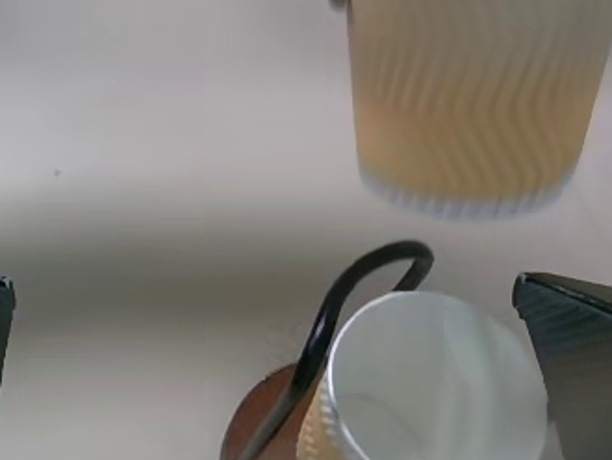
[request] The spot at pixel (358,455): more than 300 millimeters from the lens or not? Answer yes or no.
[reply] no
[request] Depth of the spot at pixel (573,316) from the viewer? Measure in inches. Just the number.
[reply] 3.7
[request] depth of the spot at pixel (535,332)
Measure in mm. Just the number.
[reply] 104
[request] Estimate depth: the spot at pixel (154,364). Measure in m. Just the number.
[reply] 0.322
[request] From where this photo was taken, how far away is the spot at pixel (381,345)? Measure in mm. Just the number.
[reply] 252
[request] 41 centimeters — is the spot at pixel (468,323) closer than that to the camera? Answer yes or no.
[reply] yes
